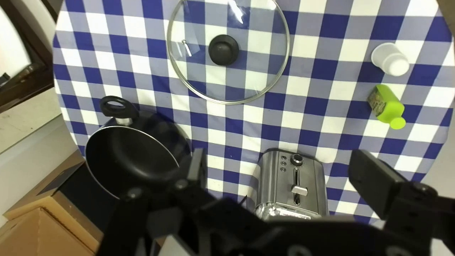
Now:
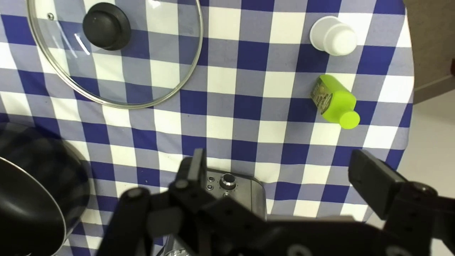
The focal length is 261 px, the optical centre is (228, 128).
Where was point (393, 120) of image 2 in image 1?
[435, 120]
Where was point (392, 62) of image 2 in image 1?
[438, 76]
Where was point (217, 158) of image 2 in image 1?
[287, 142]
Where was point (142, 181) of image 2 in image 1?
[227, 155]
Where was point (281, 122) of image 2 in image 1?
[341, 118]
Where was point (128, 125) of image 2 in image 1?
[223, 115]
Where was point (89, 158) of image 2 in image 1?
[191, 137]
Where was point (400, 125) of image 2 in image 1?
[441, 124]
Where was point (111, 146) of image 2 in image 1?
[209, 129]
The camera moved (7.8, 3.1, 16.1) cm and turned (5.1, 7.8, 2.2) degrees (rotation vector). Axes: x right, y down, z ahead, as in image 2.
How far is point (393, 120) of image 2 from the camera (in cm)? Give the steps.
In image 1: (435, 120)
Lens distortion: small
Without the rotation = (435, 120) rotated by (-5.1, -7.8, -2.2) degrees = (382, 136)
Parallax in y = 136 − 120 = 16 px
Pixels from centre = 136 − 128 = 8 px
Depth = (focal length × move down − pixels from centre × move ahead) / parallax = (261 × 3.1 − 8 × 16.1) / 16 = (809.1 − 128.8) / 16 = 680.3 / 16 = 42.5 cm
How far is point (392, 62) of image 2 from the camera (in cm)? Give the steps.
In image 1: (438, 76)
Lens distortion: small
Without the rotation = (438, 76) rotated by (-5.1, -7.8, -2.2) degrees = (381, 97)
Parallax in y = 97 − 62 = 35 px
Pixels from centre = 97 − 128 = -31 px
Depth = (focal length × move down − pixels from centre × move ahead) / parallax = (261 × 3.1 − (-31) × 16.1) / 35 = (809.1 − (-499.1)) / 35 = 1308.2 / 35 = 37.4 cm
